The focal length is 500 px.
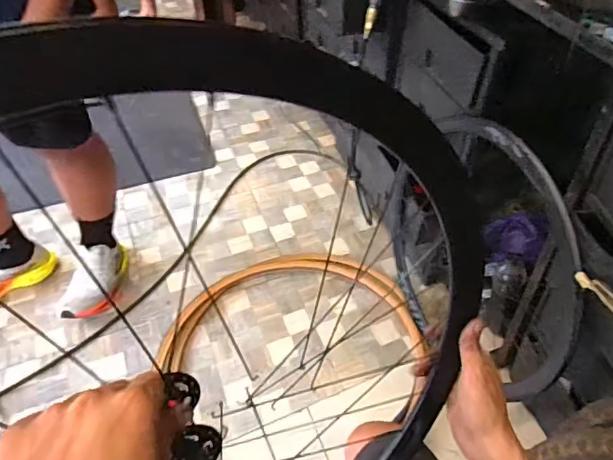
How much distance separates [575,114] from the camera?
766mm

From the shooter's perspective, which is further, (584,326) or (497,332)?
(497,332)

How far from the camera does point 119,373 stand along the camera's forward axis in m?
1.33

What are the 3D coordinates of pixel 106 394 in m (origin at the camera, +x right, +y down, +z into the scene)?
(-0.118, 0.097, 0.326)

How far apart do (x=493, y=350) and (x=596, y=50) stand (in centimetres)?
81.8

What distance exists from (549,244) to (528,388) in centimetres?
37.1

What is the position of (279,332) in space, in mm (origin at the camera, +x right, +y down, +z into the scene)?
(-68, 277, 1418)

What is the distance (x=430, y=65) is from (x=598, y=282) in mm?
633

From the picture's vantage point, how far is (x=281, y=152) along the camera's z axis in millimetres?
2011

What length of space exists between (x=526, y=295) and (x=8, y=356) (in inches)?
50.20

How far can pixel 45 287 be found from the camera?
1.53m

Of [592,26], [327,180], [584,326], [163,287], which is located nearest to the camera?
[592,26]

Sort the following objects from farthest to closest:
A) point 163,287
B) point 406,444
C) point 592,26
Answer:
point 163,287 → point 592,26 → point 406,444

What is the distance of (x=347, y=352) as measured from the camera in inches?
52.24

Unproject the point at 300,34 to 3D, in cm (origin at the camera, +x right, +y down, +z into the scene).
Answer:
(-2.0, -79.4, 200.0)

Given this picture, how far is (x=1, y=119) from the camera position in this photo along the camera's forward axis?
104.7cm

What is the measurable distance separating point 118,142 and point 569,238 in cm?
151.0

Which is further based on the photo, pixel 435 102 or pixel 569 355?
pixel 435 102

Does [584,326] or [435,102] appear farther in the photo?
[435,102]

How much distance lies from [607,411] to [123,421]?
69.4cm

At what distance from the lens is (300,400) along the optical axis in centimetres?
123.0

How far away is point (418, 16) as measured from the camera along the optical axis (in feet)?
3.76

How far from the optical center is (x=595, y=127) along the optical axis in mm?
746
